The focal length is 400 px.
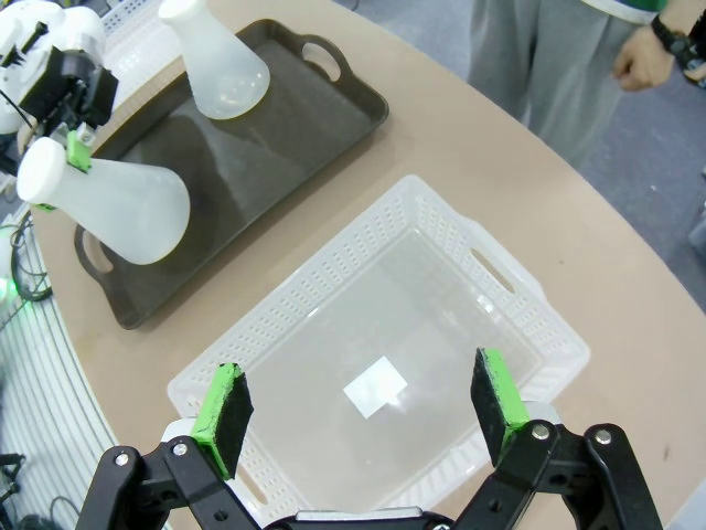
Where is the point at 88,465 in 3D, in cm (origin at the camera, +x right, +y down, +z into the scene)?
(-46.4, 33.3, 53.1)

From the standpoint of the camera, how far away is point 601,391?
1.067ft

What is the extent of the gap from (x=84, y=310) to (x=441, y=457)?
46.6cm

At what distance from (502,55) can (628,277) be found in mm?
608

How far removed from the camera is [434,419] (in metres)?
0.347

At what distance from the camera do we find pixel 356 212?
41.6 cm

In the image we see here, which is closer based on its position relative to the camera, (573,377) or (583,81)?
(573,377)

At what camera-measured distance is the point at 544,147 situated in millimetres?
403

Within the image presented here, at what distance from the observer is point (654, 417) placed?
0.305 meters

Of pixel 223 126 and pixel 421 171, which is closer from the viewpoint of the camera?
pixel 421 171

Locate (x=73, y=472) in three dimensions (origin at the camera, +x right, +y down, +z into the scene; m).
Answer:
(-0.511, 0.359, 0.533)

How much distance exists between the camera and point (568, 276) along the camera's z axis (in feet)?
1.185

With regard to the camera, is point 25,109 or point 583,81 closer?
point 25,109

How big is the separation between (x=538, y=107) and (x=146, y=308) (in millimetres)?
824

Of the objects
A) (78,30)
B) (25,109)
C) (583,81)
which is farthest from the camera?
(583,81)

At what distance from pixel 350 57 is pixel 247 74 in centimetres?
14.1

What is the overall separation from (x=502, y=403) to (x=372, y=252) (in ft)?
0.945

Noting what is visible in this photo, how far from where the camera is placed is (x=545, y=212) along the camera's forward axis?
382mm

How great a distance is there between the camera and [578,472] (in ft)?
0.270

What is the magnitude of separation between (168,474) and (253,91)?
1.531 feet

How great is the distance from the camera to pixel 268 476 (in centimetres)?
34.2

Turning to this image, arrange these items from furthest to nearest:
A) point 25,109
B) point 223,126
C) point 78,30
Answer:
point 223,126, point 78,30, point 25,109

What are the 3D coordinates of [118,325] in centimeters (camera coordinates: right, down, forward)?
(-28.8, 6.2, 42.9)
